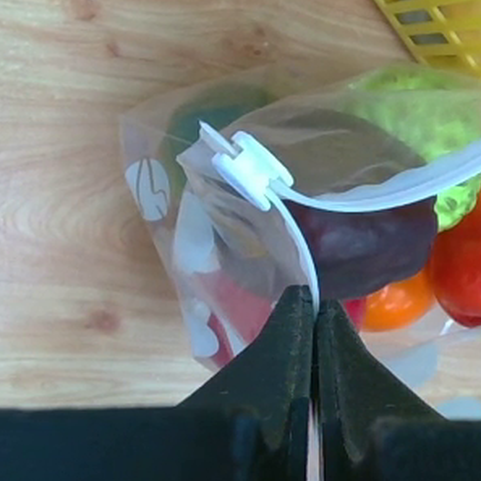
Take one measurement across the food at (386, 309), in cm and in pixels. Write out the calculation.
Real size ≈ 3.7 cm
Edges: (362, 319), (431, 291)
Size in pixels = √((431 - 362)² + (319 - 291)²) = 74 px
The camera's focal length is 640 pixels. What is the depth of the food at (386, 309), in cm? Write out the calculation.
Distance from the camera = focal length · real size / size in pixels = 640 · 3.7 / 74 = 32.0 cm
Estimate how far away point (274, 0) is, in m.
0.348
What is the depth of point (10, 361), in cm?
32.2
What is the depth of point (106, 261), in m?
0.333
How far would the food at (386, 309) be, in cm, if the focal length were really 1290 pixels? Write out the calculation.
Distance from the camera = focal length · real size / size in pixels = 1290 · 3.7 / 74 = 64.5 cm
